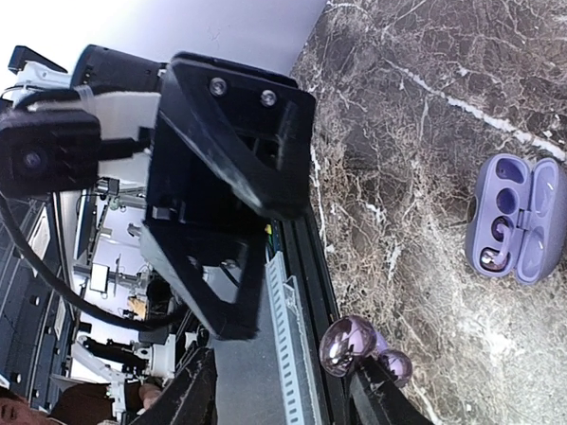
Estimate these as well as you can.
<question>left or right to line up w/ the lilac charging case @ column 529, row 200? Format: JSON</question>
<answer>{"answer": "right"}</answer>
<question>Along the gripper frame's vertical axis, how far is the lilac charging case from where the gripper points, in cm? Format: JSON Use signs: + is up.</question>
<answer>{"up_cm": 3.0}</answer>
